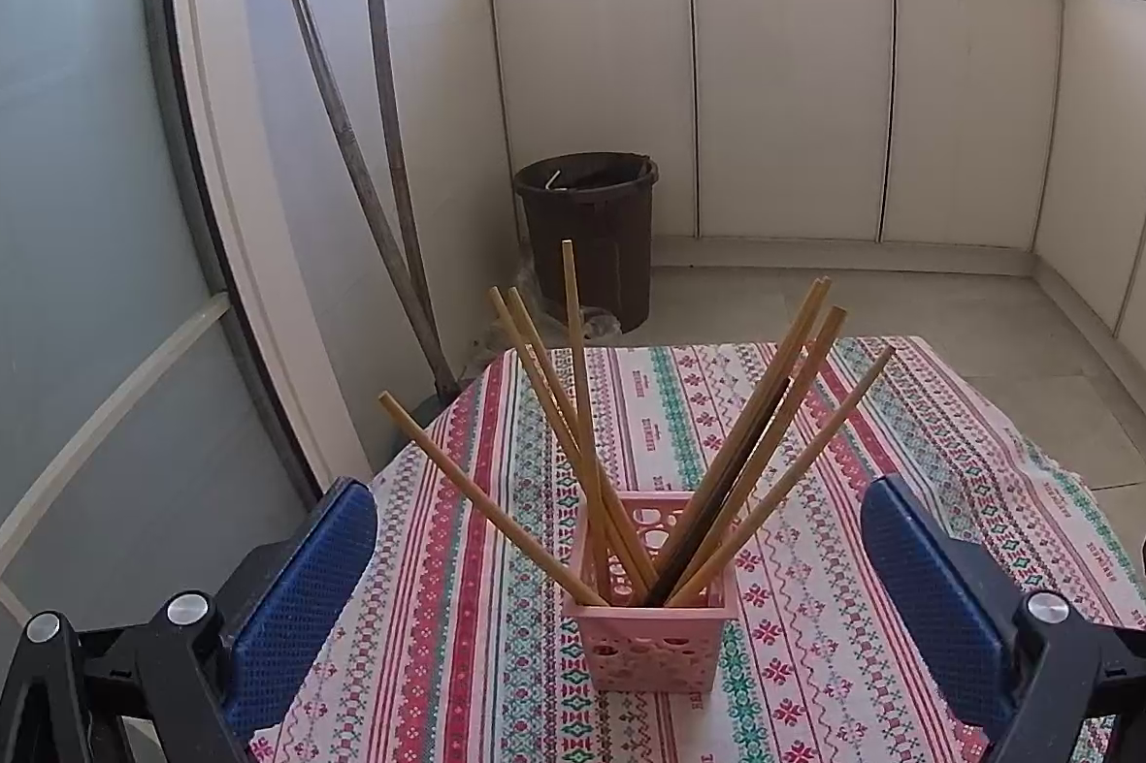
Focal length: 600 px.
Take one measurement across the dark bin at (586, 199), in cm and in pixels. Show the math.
True size ~ 21.6 cm
Edge pixels: (529, 235), (650, 243)
Apparent size = sqrt((650 - 529)**2 + (243 - 235)**2) = 121 px
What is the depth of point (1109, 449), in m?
0.72
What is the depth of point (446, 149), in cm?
95.7
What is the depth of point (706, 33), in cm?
106.1
